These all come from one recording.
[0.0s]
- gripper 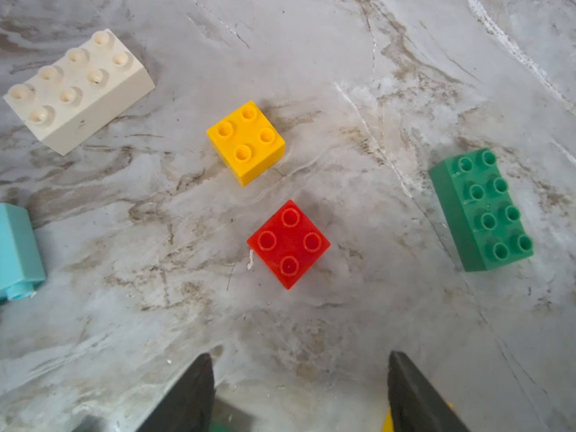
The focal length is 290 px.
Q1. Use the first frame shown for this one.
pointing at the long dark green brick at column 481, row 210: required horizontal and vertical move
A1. right by 10.2 centimeters, then up by 0.9 centimeters

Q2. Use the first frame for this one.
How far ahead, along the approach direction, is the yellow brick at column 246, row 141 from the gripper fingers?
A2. about 9.7 centimeters

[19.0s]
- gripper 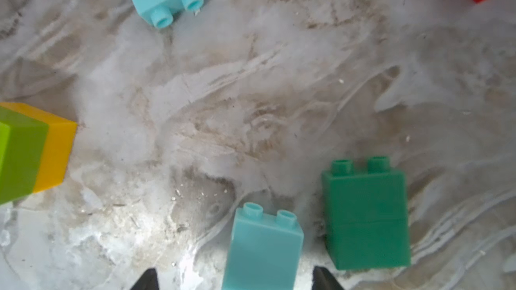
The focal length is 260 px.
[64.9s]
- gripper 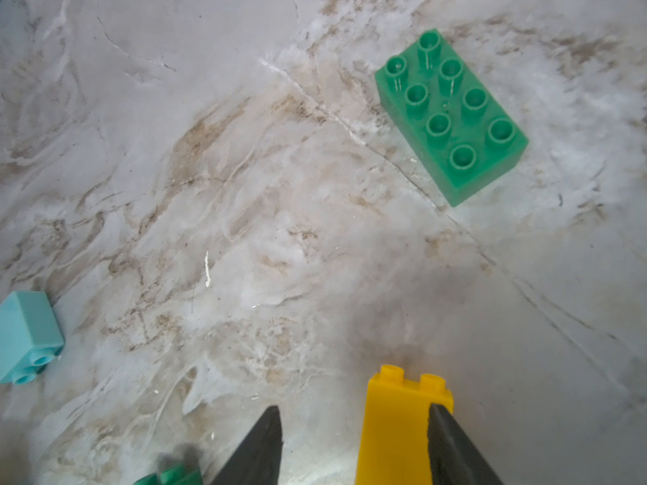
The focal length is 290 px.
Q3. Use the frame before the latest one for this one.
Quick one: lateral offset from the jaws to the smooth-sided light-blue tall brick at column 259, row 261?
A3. right by 0.9 centimeters

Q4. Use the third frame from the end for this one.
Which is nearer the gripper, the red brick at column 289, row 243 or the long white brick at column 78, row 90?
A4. the red brick

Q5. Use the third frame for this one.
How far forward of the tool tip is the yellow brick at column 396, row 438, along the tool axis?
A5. about 0.5 centimeters

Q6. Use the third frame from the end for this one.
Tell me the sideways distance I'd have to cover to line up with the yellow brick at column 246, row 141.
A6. left by 3.3 centimeters

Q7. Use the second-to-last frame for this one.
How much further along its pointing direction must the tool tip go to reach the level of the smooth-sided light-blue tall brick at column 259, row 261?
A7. about 1.8 centimeters

